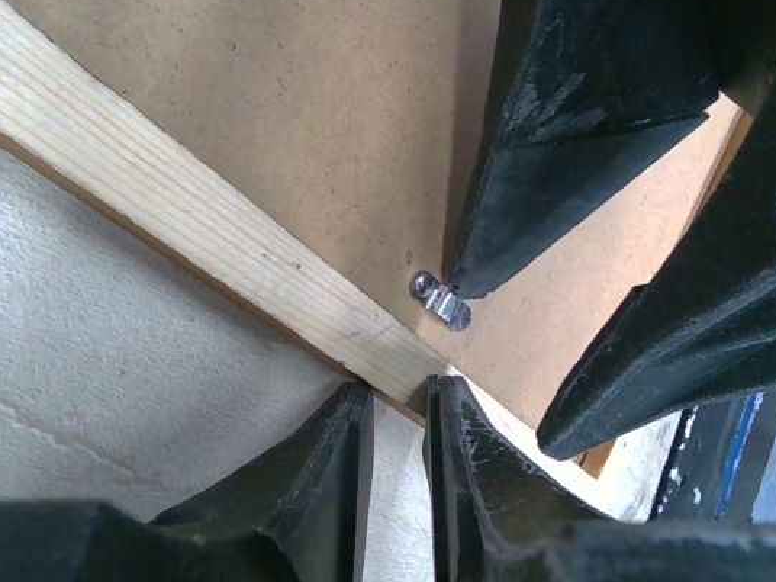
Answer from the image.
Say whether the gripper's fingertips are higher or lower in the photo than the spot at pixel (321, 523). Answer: higher
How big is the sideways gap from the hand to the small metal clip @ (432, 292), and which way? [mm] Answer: 7 right
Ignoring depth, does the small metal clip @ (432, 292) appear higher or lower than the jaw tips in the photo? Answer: higher
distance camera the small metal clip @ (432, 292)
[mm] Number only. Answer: 154
